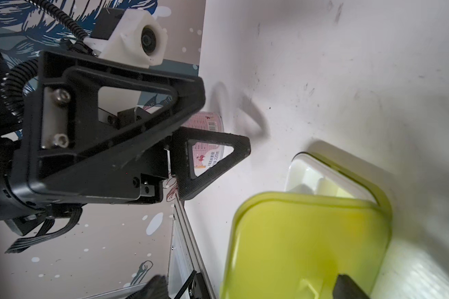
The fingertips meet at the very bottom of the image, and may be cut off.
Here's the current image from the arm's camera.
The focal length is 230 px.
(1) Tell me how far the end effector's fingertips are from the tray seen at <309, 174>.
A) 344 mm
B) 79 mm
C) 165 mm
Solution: B
